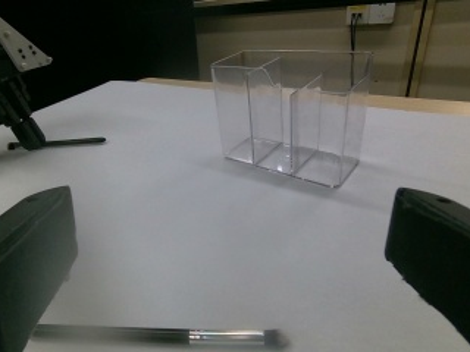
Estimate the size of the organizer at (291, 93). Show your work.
Actual size ~ 13.1 cm
Edge pixels: (219, 116), (365, 119)
Size in the image = sqrt((365 - 219)**2 + (119 - 116)**2) = 146 px
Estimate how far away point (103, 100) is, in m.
0.609
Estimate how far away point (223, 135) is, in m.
0.333
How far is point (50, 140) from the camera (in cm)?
47.2
